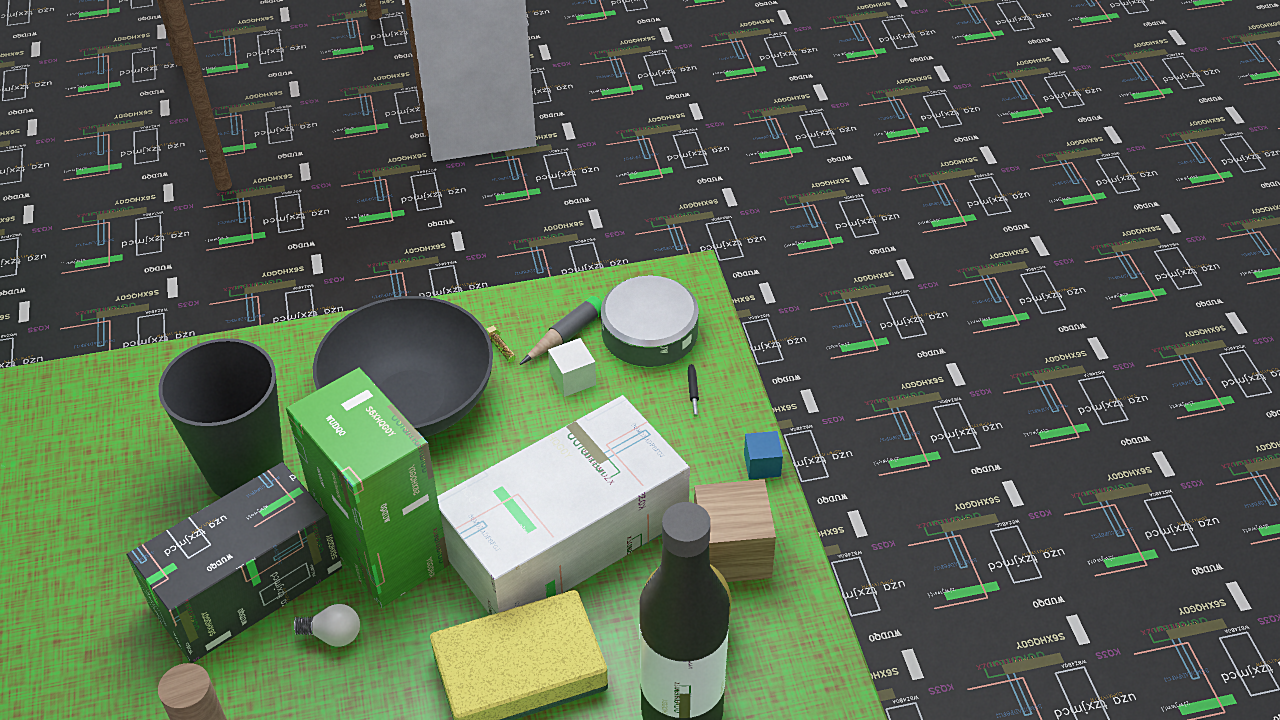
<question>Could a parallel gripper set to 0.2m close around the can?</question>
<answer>yes</answer>
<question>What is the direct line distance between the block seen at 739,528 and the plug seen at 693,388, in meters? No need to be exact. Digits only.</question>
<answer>0.2</answer>
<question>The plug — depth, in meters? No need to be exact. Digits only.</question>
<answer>1.3</answer>
